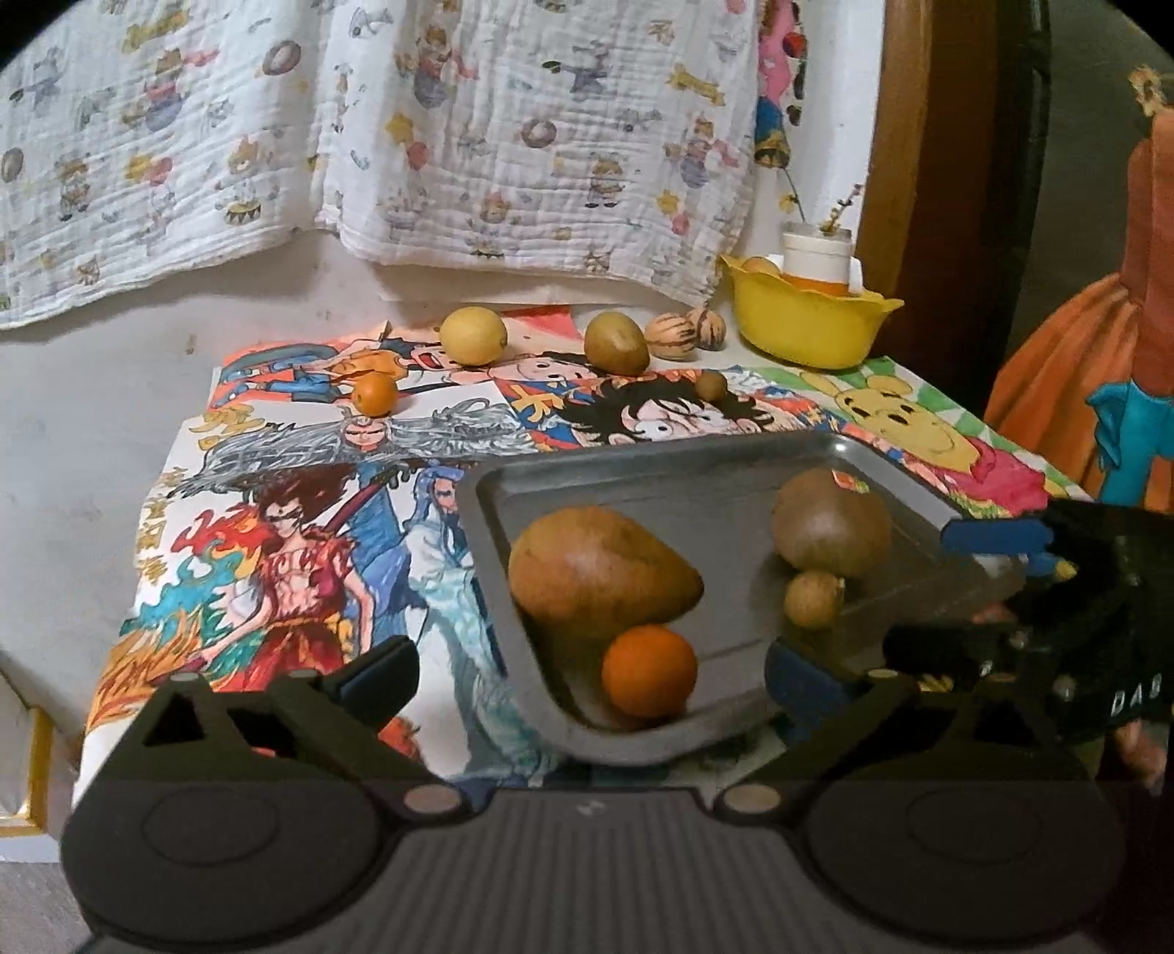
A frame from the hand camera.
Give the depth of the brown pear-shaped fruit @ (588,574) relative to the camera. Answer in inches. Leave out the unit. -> 7.7
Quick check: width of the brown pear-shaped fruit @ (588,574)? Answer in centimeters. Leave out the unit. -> 6.2
